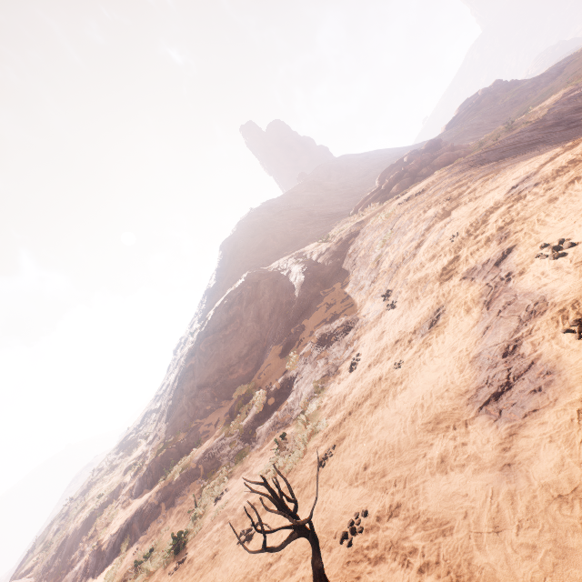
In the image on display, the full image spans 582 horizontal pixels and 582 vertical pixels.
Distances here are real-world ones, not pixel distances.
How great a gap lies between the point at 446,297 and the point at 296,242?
2584 centimetres

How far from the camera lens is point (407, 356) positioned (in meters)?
8.33

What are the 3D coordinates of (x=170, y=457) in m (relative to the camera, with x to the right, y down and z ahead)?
(-8.11, 11.23, 19.58)

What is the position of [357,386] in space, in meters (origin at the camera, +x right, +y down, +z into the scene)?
(2.28, 3.25, 9.94)

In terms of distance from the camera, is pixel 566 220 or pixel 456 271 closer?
pixel 566 220

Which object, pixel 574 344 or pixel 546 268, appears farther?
pixel 546 268

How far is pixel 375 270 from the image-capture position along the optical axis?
1509 cm

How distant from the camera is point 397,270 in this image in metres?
13.0

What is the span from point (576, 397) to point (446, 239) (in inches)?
327

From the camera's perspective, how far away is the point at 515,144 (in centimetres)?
1694

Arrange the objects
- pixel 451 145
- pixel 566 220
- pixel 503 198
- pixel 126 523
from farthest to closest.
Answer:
1. pixel 451 145
2. pixel 126 523
3. pixel 503 198
4. pixel 566 220

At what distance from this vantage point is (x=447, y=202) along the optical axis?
13039mm

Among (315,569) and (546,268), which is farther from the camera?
(546,268)

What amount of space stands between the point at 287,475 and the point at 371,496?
4.56 meters

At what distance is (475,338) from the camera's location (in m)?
6.33

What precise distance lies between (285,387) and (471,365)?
10173 millimetres

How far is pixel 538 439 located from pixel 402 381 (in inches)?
156

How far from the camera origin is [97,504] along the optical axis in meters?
24.8

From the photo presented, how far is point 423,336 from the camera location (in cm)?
832

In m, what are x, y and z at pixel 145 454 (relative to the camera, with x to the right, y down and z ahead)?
(-12.58, 14.07, 25.08)

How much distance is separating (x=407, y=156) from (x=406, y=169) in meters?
6.32

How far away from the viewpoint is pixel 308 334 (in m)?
15.8

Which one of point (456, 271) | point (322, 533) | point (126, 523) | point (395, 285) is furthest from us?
point (126, 523)
